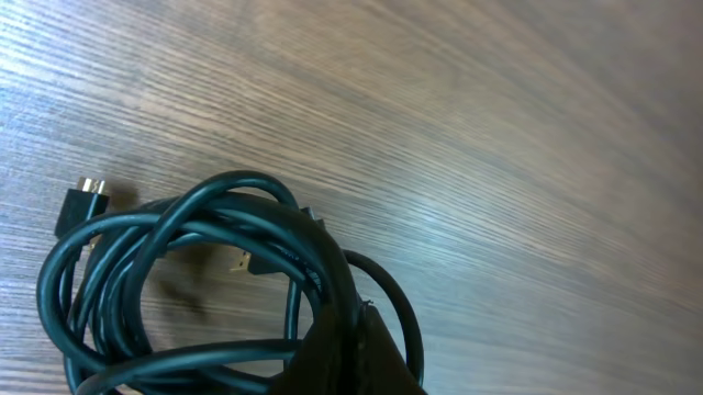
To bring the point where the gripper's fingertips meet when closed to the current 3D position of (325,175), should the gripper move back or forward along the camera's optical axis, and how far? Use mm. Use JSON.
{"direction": "forward", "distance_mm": 114}

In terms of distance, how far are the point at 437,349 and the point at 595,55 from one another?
26.6 cm

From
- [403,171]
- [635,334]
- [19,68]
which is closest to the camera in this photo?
[19,68]

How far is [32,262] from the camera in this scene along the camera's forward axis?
0.522 feet

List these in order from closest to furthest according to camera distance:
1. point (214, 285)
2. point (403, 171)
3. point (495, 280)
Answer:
point (214, 285), point (403, 171), point (495, 280)

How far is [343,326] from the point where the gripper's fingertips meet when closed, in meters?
0.01

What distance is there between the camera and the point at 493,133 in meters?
0.26

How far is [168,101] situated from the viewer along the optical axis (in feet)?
0.56

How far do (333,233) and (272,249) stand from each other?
0.362ft

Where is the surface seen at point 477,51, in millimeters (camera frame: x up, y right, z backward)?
(99, 84, -237)

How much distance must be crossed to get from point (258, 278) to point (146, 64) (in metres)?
0.12

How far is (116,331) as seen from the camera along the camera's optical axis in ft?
0.36

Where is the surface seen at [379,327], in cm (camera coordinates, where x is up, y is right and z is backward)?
(-2.9, 0.6, -7.9)

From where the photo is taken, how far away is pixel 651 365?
0.41 metres

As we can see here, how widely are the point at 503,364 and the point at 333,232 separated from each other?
0.20 m

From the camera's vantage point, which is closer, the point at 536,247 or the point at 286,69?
the point at 286,69

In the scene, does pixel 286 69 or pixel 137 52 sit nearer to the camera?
pixel 137 52

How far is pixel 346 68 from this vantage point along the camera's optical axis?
0.20 metres

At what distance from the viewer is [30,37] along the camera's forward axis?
147 mm

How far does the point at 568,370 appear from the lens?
13.46 inches

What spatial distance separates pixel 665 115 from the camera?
1.103 feet

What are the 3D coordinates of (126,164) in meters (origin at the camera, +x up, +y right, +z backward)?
(0.017, -0.107, -0.168)

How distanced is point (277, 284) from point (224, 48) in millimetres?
130

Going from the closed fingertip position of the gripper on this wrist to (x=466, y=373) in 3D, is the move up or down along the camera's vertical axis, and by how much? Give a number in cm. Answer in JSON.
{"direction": "down", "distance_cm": 10.7}

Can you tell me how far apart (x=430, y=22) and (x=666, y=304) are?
421 millimetres

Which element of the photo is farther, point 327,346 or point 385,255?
point 385,255

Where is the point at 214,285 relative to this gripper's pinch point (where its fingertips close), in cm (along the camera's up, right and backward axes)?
(-1.4, -7.4, -9.8)
